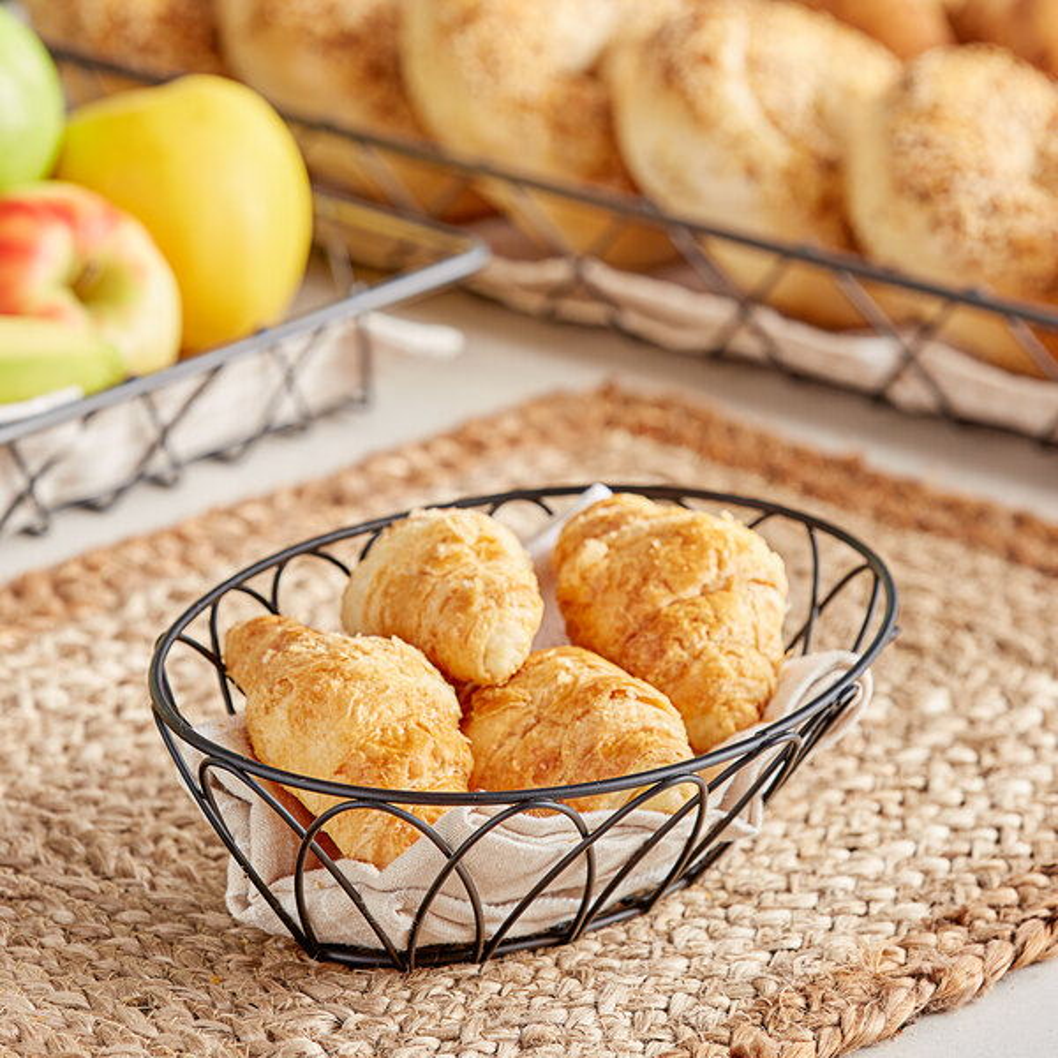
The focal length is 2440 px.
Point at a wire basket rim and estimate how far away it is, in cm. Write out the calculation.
Position in the image: (519, 796)
Edge pixels: (154, 695), (894, 621)
Size in pixels = √((894 − 154)² + (695 − 621)²) = 744 px
Actual size ≈ 23.2 cm
Distance = focal length × actual size / size in pixels = 2440 × 23.2 / 744 = 76.1 cm
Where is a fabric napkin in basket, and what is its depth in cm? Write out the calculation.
Position in the image: (505, 845)
Edge pixels: (230, 903), (864, 707)
Size in pixels = √((864 − 230)² + (903 − 707)²) = 664 px
Actual size ≈ 20.8 cm
Distance = focal length × actual size / size in pixels = 2440 × 20.8 / 664 = 76.4 cm
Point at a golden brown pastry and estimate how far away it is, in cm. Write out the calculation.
Position in the image: (350, 723)
Edge pixels: (237, 625), (443, 810)
Size in pixels = √((443 − 237)² + (810 − 625)²) = 277 px
Actual size ≈ 8.7 cm
Distance = focal length × actual size / size in pixels = 2440 × 8.7 / 277 = 76.6 cm
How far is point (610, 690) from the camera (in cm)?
77.6
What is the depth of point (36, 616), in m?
1.021
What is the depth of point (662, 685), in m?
0.808
